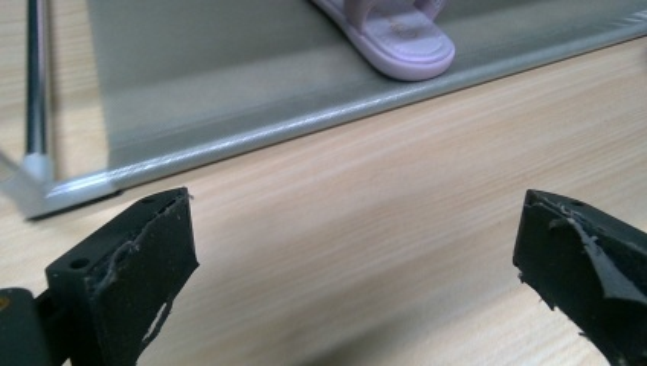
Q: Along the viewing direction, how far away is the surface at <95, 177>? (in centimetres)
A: 14.5 centimetres.
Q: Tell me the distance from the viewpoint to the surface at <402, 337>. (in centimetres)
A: 13.3 centimetres.
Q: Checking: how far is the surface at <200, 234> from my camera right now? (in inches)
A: 5.9 inches.
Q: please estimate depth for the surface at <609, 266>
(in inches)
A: 2.4 inches.
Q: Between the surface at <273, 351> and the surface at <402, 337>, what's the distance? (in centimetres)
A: 5.1 centimetres.
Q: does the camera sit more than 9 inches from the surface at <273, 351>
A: No.
